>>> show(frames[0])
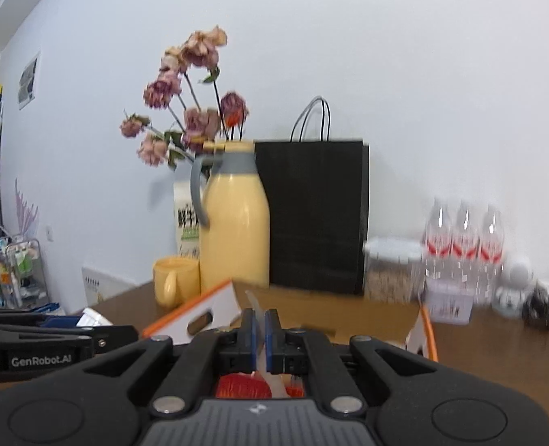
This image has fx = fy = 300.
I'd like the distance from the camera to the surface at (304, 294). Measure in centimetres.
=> 47.5 cm
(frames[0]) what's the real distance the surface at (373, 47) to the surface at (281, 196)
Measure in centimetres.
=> 43.2 cm
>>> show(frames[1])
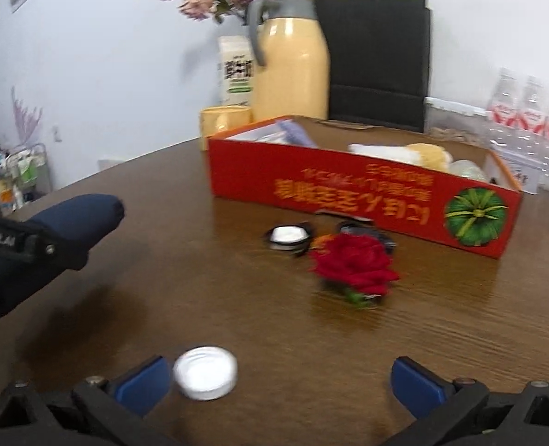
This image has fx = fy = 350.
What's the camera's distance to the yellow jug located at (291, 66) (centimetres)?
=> 55.7 cm
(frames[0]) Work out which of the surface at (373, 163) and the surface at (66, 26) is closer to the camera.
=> The surface at (373, 163)
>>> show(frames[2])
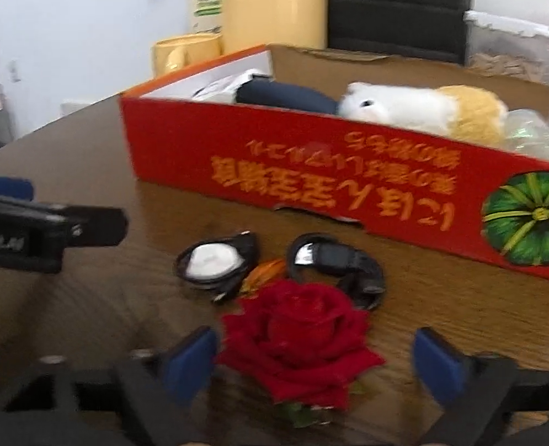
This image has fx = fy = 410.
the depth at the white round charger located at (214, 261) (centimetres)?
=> 21.4 cm
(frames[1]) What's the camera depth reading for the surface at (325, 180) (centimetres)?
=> 33.4 cm
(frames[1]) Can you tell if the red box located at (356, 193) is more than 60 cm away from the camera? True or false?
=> False
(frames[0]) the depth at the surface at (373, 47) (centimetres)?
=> 60.8 cm
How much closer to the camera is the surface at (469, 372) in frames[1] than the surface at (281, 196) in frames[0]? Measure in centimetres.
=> 48.7 cm
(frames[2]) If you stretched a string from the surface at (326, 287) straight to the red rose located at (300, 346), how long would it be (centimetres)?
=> 2.7 cm
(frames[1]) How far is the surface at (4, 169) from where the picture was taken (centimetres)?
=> 142.1 cm
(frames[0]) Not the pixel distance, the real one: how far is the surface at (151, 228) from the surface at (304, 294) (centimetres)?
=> 70.0 cm
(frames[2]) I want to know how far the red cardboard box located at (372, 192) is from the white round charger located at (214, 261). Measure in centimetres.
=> 9.4 cm
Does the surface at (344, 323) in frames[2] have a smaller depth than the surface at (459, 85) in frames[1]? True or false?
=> True
